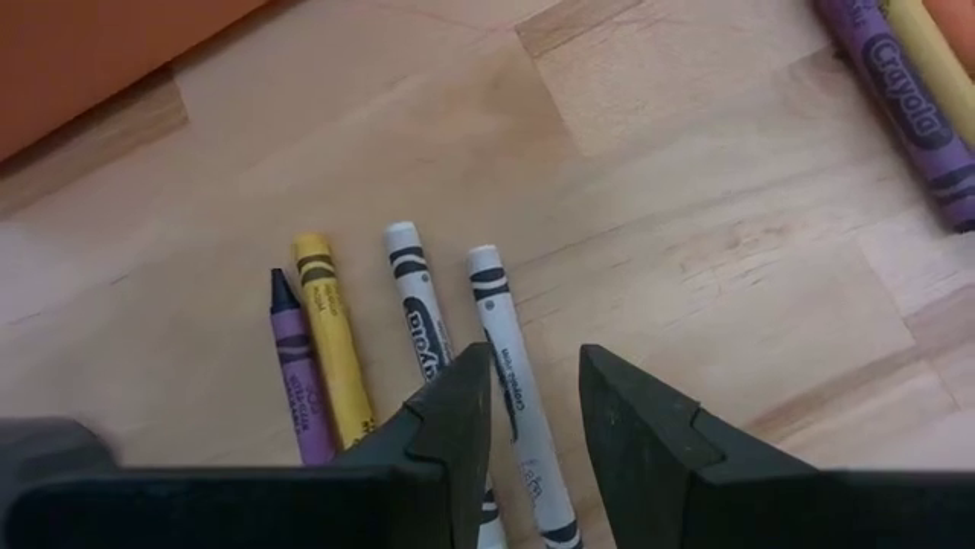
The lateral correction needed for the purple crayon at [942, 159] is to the right.
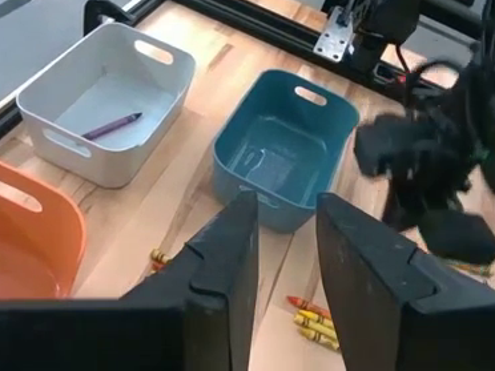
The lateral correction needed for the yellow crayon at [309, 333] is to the right.
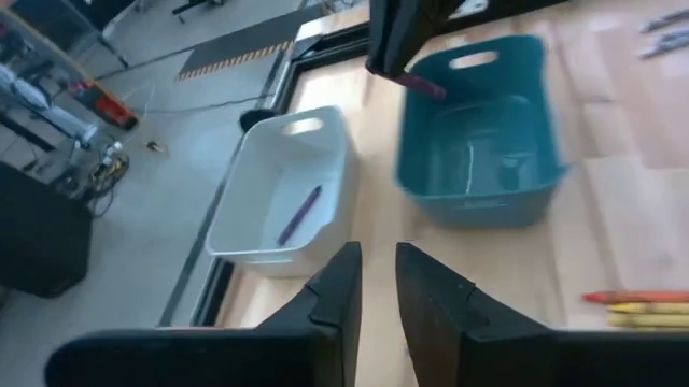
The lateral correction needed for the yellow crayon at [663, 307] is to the right.
